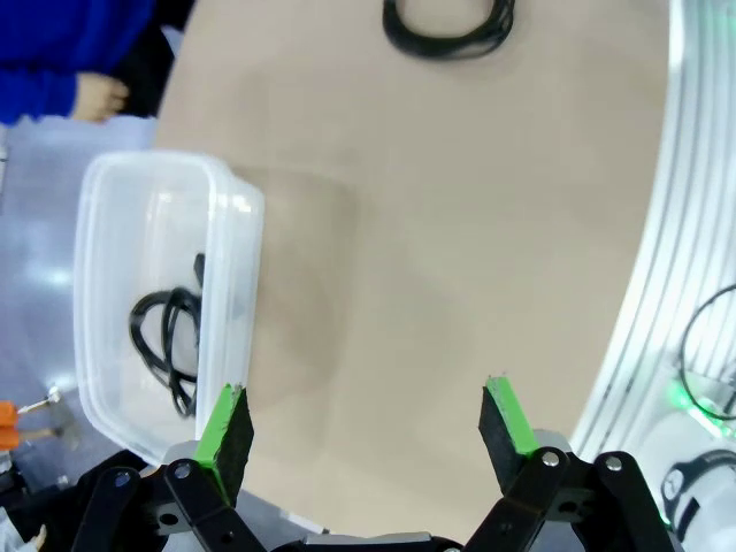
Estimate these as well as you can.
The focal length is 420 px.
From the viewpoint of this photo, the container at pixel <235, 217> is 14.6 in away.
Of the pair the spot at <583, 389> and the spot at <289, 434>, the one farther out is the spot at <289, 434>.
Measured in 3D, the distance from the spot at <308, 91> to the container at pixel <235, 217> is 6.7 in.
The spot at <350, 200> is at a depth of 16.6 in.
